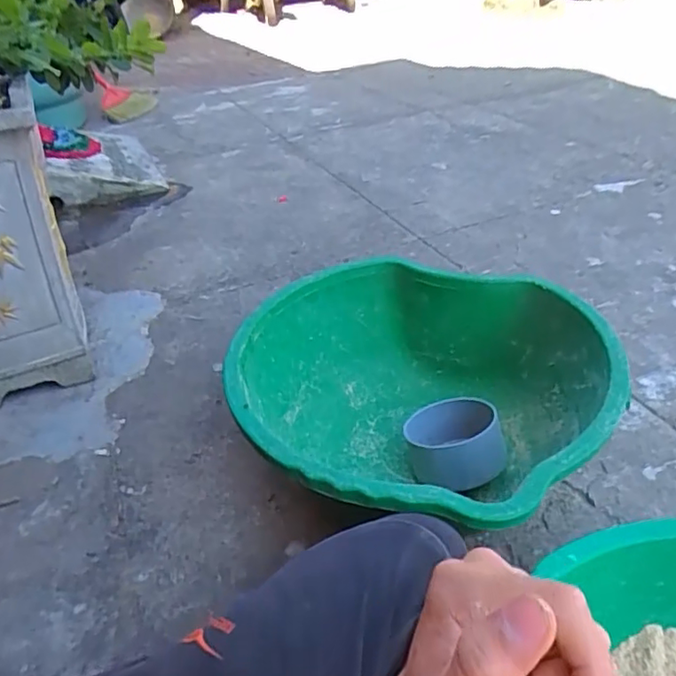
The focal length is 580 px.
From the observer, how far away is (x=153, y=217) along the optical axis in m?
1.658

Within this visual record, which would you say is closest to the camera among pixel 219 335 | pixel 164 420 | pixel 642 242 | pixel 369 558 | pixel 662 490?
pixel 369 558

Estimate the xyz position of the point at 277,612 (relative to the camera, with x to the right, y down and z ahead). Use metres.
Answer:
(-0.044, 0.201, 0.424)

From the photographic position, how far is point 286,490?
781 millimetres

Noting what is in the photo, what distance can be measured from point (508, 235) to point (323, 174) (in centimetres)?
68.8

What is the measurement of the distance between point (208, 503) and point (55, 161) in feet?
4.574

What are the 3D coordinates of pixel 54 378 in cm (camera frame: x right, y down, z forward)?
(-48.1, 6.8, 98.4)

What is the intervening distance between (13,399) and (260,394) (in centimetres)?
49.4

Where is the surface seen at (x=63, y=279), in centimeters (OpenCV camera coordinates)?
(-44.3, -9.4, 93.7)

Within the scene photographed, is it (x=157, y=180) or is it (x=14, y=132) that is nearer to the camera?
(x=14, y=132)

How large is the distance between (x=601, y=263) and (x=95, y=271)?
1143mm

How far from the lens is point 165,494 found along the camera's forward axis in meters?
0.800

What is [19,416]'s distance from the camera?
962 mm

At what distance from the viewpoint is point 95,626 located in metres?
0.650

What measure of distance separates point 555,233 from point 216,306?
79.0 cm

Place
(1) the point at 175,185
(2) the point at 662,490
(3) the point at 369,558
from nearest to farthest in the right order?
1. (3) the point at 369,558
2. (2) the point at 662,490
3. (1) the point at 175,185

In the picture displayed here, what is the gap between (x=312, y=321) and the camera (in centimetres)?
86.7

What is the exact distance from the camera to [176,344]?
1088 mm

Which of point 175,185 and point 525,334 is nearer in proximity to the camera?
point 525,334

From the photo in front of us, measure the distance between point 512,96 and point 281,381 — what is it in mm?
1923

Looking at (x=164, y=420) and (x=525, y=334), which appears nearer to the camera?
(x=525, y=334)

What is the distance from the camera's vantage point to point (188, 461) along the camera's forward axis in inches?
33.16

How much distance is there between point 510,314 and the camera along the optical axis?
83.2 cm
